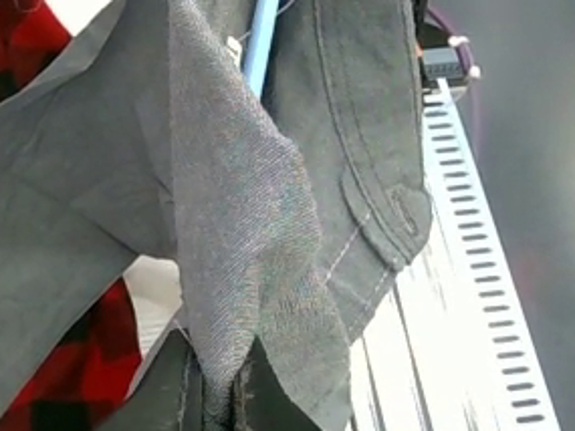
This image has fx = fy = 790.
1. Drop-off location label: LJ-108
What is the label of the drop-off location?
The drop-off location label is LJ-108.
2. Work out which of the spot at (x=51, y=27) and the spot at (x=305, y=423) is closer to the camera.
The spot at (x=305, y=423) is closest.
3. Work out whether the grey shirt seen at (x=239, y=190) or the spot at (x=477, y=291) is the more distant one.
The spot at (x=477, y=291) is further away.
4. Which lies at the greater depth: the spot at (x=402, y=415) or the spot at (x=237, y=264)?
The spot at (x=402, y=415) sits farther back.
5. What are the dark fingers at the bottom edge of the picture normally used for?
They are used for gripping and holding things.
6. What's the as-the-crow-flies distance from the spot at (x=477, y=291) to the spot at (x=438, y=377)? Round it.
It's about 7 cm.
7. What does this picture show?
A dark gripper is holding a grey garment, with red and black checked fabric on the left and a pale slotted strip on the right.
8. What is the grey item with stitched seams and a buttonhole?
A piece of clothing
